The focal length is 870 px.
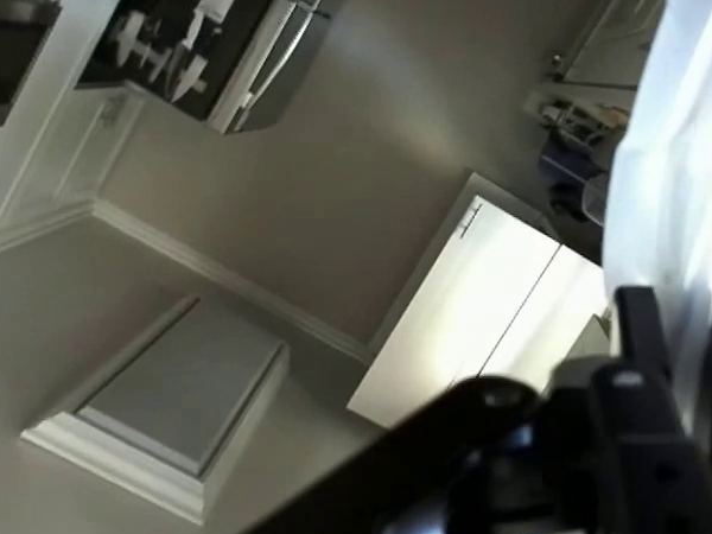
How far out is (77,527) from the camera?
2239mm

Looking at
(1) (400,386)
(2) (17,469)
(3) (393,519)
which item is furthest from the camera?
(1) (400,386)

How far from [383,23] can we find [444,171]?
0.65 m

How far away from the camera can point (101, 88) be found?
322.8cm

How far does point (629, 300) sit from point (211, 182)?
12.539 ft

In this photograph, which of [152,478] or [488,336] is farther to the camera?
[488,336]

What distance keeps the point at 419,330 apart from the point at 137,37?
1509 mm

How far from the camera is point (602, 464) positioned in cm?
9.8

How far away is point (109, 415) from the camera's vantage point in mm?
2683

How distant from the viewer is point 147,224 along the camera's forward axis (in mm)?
4005

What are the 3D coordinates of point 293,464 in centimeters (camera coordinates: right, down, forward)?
(-19.8, 65.5, 296.3)

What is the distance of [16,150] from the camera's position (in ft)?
9.82

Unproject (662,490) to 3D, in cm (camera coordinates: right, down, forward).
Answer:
(3.3, 2.4, 9.1)

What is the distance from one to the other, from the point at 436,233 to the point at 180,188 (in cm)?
111.0

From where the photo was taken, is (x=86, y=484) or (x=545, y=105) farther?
(x=545, y=105)

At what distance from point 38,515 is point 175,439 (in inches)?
21.64

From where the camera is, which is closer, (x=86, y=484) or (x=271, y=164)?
(x=86, y=484)

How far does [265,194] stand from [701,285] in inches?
148.81

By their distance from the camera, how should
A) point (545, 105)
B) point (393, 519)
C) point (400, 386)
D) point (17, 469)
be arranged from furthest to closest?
point (400, 386) → point (545, 105) → point (17, 469) → point (393, 519)

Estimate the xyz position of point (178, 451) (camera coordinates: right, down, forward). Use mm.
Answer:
(-504, 539, 2667)

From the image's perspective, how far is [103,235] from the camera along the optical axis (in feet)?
12.80

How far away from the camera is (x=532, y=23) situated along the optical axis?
11.114ft

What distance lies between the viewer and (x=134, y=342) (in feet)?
10.35
